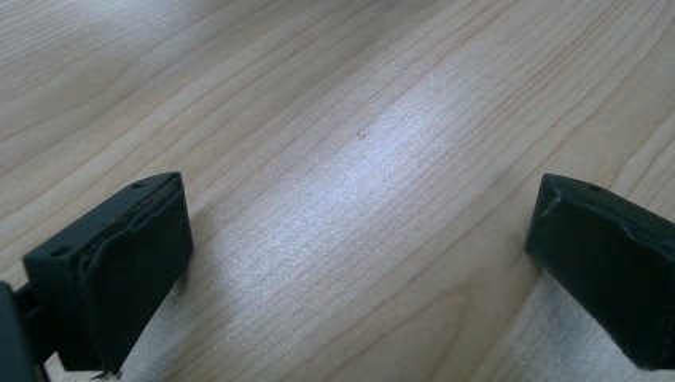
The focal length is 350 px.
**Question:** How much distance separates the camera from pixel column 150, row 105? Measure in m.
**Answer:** 0.114 metres.

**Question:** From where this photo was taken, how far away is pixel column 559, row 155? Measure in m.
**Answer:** 0.110 metres.

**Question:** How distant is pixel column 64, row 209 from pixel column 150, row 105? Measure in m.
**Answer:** 0.041 metres.

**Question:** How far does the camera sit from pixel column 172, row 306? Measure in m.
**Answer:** 0.090 metres.

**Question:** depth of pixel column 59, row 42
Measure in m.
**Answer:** 0.124 metres.

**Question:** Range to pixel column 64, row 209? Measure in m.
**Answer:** 0.100 metres.

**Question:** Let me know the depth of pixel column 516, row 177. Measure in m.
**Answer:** 0.106 metres.

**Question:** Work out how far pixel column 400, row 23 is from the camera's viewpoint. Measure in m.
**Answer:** 0.131 metres.

